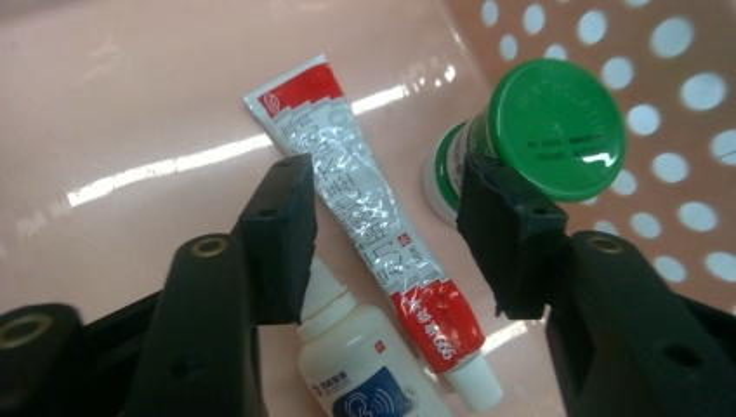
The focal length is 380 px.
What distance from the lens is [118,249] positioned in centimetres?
12.6

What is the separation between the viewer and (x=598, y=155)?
0.097 metres

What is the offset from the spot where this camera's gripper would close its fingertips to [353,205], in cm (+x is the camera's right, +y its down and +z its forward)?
(-1.0, 0.4, 1.9)

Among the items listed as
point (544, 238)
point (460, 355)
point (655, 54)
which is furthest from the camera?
point (460, 355)

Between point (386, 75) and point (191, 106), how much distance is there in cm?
7.5

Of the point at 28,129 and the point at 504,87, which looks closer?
the point at 504,87

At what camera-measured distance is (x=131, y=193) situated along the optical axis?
0.425 feet

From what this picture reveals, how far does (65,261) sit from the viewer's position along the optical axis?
122 millimetres

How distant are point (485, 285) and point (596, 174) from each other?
0.062 metres

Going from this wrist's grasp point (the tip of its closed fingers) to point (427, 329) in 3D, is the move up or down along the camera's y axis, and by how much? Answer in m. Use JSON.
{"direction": "down", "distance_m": 0.043}

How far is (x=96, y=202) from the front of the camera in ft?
0.417

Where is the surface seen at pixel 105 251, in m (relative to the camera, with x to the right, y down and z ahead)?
(-0.088, 0.014, 0.125)

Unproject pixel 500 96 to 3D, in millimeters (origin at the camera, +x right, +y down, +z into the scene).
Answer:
(34, -29, 96)

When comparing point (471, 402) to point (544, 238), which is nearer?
point (544, 238)

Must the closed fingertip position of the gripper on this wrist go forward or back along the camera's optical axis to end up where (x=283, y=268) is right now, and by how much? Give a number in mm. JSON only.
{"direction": "back", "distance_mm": 31}

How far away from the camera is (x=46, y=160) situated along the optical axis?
4.97 inches

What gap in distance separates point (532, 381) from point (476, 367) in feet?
0.115

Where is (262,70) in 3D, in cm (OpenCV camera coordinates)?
(-4.0, -5.3, 14.4)

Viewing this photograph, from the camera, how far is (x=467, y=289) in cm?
14.2

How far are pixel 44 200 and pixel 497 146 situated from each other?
14.4cm

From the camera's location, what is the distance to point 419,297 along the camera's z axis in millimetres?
121

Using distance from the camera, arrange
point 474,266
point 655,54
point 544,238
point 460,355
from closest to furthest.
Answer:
1. point 544,238
2. point 655,54
3. point 460,355
4. point 474,266

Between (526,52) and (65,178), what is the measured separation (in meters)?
0.165

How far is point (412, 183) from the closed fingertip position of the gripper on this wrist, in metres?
0.040

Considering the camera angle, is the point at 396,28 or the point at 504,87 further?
the point at 396,28

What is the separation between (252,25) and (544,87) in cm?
11.0

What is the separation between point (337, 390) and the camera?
0.105 meters
